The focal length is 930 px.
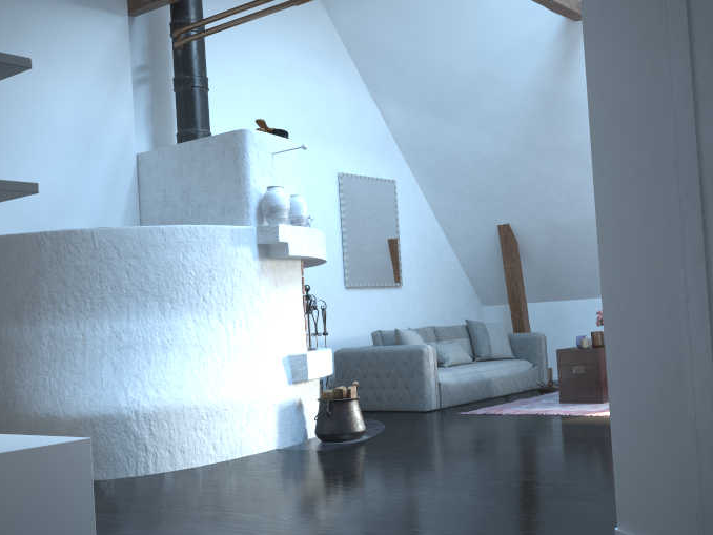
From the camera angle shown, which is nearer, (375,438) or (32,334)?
(32,334)

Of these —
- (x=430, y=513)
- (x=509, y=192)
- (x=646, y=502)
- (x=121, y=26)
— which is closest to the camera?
(x=646, y=502)

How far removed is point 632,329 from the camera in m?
3.11

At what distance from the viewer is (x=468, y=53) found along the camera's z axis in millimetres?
9348

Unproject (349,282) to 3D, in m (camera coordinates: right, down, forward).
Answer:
(-0.07, 0.15, 9.68)

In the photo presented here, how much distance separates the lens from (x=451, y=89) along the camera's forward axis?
9.74 metres

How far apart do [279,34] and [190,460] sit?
4.80m

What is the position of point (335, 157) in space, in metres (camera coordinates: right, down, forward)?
(-0.21, -1.14, 9.73)

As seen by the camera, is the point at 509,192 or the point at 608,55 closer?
the point at 608,55

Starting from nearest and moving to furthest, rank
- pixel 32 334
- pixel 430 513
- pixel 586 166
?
1. pixel 430 513
2. pixel 32 334
3. pixel 586 166

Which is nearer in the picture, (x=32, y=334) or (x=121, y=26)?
(x=32, y=334)

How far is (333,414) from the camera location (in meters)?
6.76

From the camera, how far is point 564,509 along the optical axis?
13.0 feet

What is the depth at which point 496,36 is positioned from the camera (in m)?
9.07

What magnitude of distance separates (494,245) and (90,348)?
5.96 metres

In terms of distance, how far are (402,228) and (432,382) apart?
99.7 inches

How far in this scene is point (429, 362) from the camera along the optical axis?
27.8 feet

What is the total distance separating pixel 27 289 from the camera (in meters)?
6.26

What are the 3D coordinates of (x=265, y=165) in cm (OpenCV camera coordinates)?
(-67, -75, 694)

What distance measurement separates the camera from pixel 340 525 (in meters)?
3.97

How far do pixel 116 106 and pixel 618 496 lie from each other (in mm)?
5385

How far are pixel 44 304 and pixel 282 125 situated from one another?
11.8 ft

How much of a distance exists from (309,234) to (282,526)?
334 centimetres
